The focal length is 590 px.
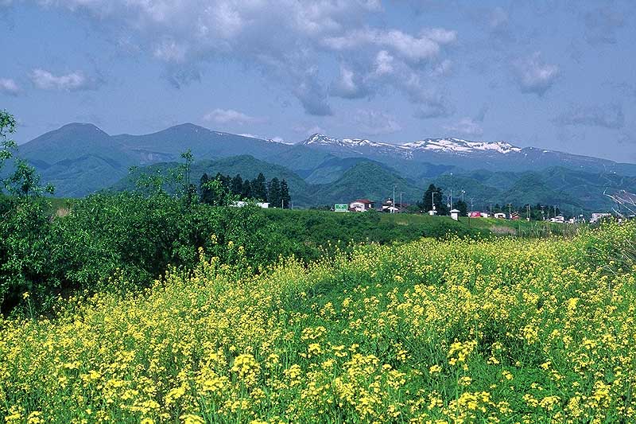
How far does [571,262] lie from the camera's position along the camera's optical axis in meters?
15.8

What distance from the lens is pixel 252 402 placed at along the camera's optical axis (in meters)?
6.59

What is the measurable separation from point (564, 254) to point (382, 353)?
9671 millimetres

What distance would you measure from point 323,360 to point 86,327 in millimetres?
4969

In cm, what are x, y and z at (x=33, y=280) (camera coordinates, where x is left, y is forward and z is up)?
(965, 1997, -232)

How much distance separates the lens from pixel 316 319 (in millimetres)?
11125

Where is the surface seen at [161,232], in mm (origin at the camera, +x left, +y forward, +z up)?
(6671, 25125, -883)

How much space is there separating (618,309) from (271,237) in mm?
18695

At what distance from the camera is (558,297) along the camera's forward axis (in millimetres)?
11430

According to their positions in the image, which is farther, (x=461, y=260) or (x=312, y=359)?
(x=461, y=260)

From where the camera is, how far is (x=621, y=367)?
7047mm

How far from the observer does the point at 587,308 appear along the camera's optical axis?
33.8 ft

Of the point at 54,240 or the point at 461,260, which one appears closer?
the point at 461,260

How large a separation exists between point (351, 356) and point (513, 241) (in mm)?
13922

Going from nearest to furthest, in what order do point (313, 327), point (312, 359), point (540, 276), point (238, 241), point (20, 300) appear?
point (312, 359) → point (313, 327) → point (540, 276) → point (20, 300) → point (238, 241)

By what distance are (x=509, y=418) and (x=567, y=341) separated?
2.29 meters

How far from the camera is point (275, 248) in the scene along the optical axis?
89.9 ft

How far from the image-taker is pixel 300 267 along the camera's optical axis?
18.8m

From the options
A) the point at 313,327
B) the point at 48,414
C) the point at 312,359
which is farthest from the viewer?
the point at 313,327

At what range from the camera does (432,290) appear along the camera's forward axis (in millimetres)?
11500

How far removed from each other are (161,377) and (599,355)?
5.86 metres

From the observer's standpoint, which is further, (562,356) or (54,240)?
(54,240)

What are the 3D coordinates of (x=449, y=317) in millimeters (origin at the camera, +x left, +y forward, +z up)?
(-2023, 9047, -1614)
